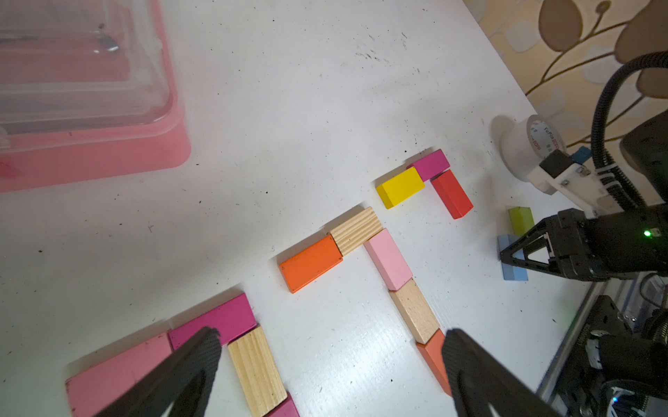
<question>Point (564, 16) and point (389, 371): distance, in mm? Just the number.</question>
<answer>654</answer>
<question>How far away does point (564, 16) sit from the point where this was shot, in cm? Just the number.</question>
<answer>43.8</answer>
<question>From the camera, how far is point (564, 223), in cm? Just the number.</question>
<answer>26.2</answer>
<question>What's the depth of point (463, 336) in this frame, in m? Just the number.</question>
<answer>0.085</answer>
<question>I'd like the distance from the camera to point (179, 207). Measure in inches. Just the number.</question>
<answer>8.6</answer>
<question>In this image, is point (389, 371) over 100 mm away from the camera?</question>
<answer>yep</answer>
